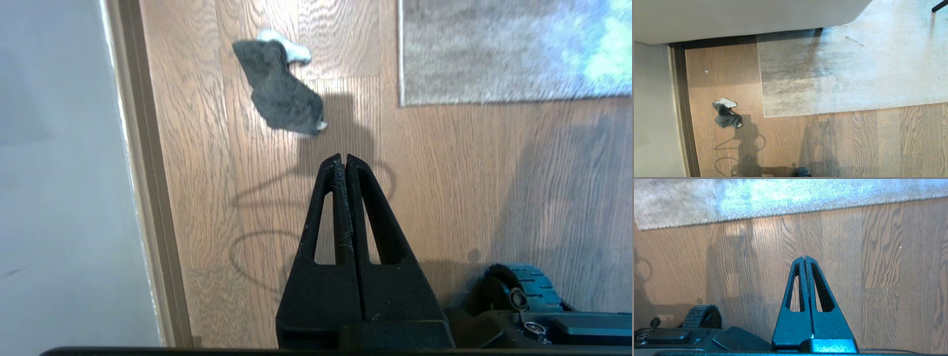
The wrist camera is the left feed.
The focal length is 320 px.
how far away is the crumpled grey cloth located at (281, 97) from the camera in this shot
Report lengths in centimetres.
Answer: approx. 45.0 centimetres
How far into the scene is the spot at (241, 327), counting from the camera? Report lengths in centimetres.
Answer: approx. 61.7 centimetres
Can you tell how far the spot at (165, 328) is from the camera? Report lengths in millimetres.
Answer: approx. 542 millimetres
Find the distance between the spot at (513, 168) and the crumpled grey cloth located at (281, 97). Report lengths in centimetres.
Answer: approx. 41.2 centimetres
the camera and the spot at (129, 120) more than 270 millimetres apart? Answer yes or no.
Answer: yes
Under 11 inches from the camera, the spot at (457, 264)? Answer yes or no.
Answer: no
